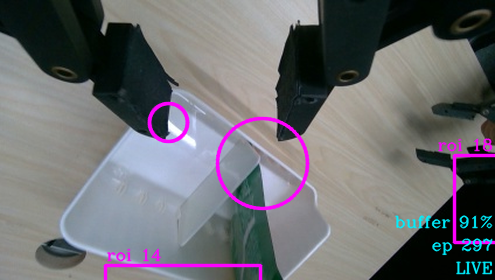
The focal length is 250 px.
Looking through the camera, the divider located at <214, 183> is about 296 mm away.
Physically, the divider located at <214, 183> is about 132 mm in length.
